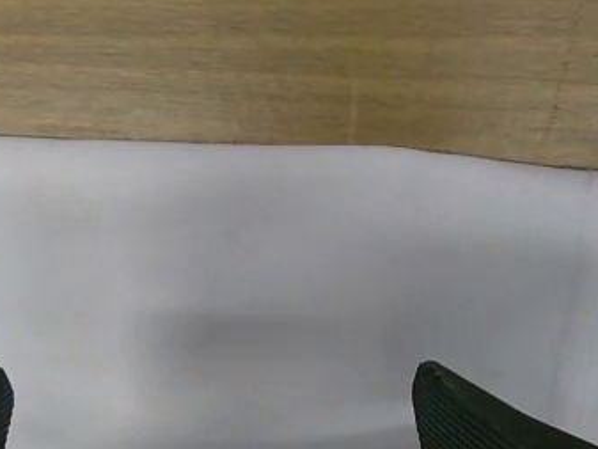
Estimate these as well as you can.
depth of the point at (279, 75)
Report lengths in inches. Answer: It's roughly 7.0 inches from the lens.
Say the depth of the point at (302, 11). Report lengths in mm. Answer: The depth is 174 millimeters.
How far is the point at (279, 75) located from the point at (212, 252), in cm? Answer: roughly 4.8 centimeters
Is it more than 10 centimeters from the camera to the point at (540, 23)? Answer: yes
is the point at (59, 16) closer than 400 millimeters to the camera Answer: yes
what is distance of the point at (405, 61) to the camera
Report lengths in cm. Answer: The depth is 17.3 centimeters.
